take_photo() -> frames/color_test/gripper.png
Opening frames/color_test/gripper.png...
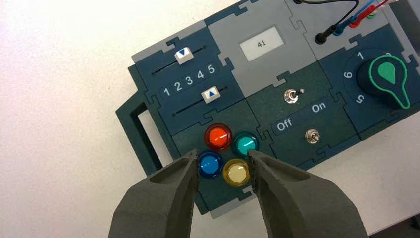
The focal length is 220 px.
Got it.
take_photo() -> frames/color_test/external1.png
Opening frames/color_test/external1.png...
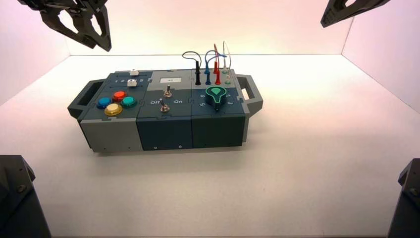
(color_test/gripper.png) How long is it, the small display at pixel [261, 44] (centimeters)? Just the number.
5.0
